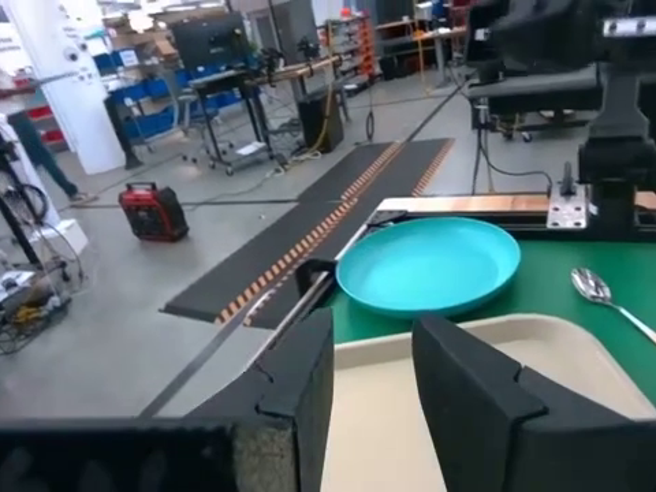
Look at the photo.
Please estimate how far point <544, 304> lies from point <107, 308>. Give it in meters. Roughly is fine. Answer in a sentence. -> Taking depth into account, point <544, 304> and point <107, 308> are 2.7 m apart.
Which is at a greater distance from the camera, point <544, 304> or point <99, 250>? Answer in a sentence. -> In this photo, of point <544, 304> and point <99, 250>, the more distant one is point <99, 250>.
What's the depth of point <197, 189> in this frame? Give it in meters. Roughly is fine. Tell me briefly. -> Point <197, 189> appears at a camera distance of 4.5 m.
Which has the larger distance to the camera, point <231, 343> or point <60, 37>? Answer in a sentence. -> In terms of distance to the camera, between point <231, 343> and point <60, 37> the larger belongs to point <60, 37>.
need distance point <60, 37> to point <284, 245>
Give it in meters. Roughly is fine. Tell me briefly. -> The distance from point <60, 37> to point <284, 245> is 4.2 m.
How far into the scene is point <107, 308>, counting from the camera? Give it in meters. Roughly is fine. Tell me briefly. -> Along the camera's viewing axis, point <107, 308> is 2.7 m out.
